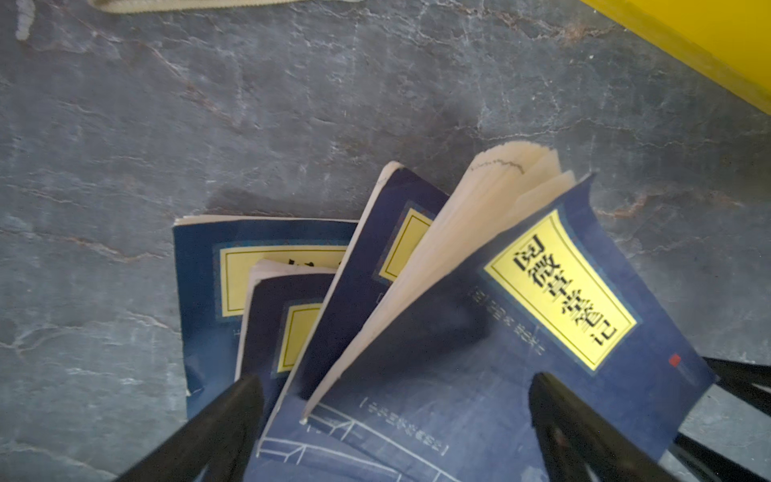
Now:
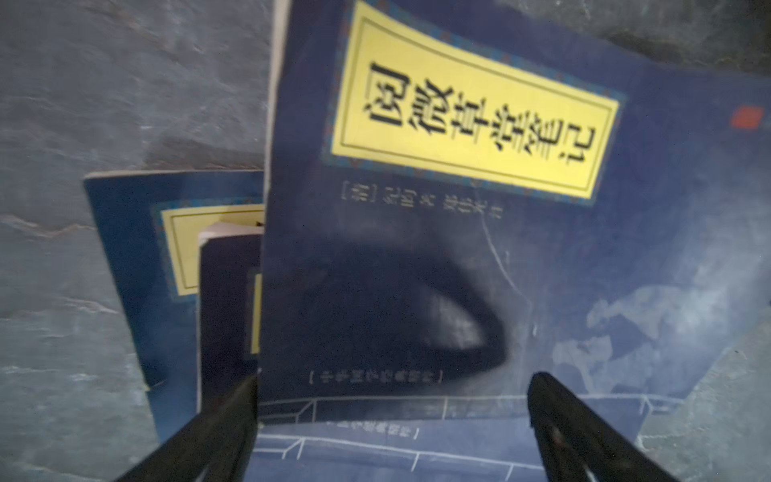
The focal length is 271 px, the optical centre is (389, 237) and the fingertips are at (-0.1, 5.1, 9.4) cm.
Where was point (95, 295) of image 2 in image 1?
[152, 311]
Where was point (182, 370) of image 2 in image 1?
[216, 380]
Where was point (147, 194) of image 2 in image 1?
[213, 237]
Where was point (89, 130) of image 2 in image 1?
[169, 182]
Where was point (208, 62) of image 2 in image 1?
[263, 135]
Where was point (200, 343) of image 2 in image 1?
[241, 357]
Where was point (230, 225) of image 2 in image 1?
[272, 262]
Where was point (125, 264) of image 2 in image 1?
[189, 289]
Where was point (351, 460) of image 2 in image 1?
[342, 471]
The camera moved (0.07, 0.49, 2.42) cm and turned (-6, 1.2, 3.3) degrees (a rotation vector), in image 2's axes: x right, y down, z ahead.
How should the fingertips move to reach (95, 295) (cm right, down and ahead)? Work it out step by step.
Same point in image 1: (152, 311)
Lens distortion: small
Without the rotation = (152, 311) rotated by (6, -1.2, -3.3) degrees = (152, 296)
Shift in x = 152 - 95 = 57 px
Pixels from centre = 152 - 389 = -237 px
Depth = (focal length * move right - pixels from centre * move ahead) / shift = (271 * 0.07 - (-237) * 2.42) / 57 = (18.97 - (-573.54)) / 57 = 592.51 / 57 = 10.4 cm
Right of the camera = (x - centre x) * depth / focal length = (95 - 389) * 10.4 / 271 = -11.3 cm
Down from the camera = (y - centre y) * depth / focal length = (295 - 237) * 10.4 / 271 = 2.2 cm
From the fingertips = (right, down, depth) - fingertips = (-11.3, 2.2, 10.4) - (-0.1, 5.1, 9.4) = (-11.2, -2.9, 1.0) cm
If I closed now, would that point be between the fingertips? no
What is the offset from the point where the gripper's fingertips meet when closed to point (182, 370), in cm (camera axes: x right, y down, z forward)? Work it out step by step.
Same point in image 1: (216, 380)
Lens distortion: small
Without the rotation = (216, 380) rotated by (6, -1.2, -3.3) degrees = (224, 356)
Shift in x = 224 - 182 = 42 px
Pixels from centre = 224 - 389 = -165 px
Depth = (focal length * move right - pixels from centre * move ahead) / shift = (271 * 0.07 - (-165) * 2.42) / 42 = (18.97 - (-399.3)) / 42 = 418.27 / 42 = 10.0 cm
Right of the camera ≈ -7.7 cm
Down from the camera ≈ 4.6 cm
From the fingertips = (right, down, depth) - fingertips = (-7.7, 4.6, 10.0) - (-0.1, 5.1, 9.4) = (-7.6, -0.5, 0.6) cm
If I closed now, would that point be between the fingertips? no
